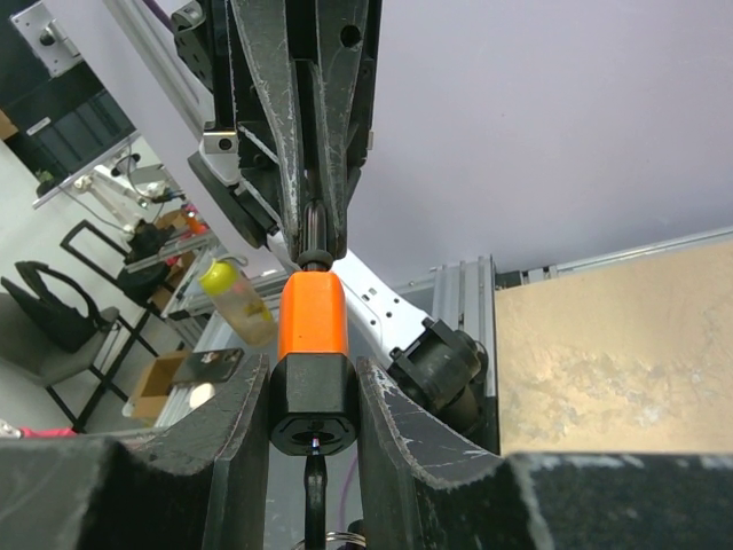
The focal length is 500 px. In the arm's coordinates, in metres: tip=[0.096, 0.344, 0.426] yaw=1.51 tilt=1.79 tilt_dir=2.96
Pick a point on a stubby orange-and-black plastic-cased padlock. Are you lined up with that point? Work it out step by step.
Stubby orange-and-black plastic-cased padlock: at (312, 378)
Going straight down, the gripper lands at: (316, 369)
Offset right in the picture ≈ 0.006 m
Offset up in the picture ≈ -0.022 m
Picture right, in the arm's axes = (cos(yaw), sin(yaw)) = (cos(1.51), sin(1.51)) = (0.061, 0.998)
Picture up, in the arm's axes = (-sin(yaw), cos(yaw)) = (-0.998, 0.061)
Move = offset right × picture right + offset up × picture up = 0.006 × (0.061, 0.998) + (-0.022) × (-0.998, 0.061) = (0.022, 0.005) m
New position = tip + move = (0.096, 0.344) + (0.022, 0.005) = (0.118, 0.349) m
Length of the move = √(0.022² + 0.005²) = 0.023 m
Lined up (within 0.02 m)? 0.023 ≥ 0.02, so no
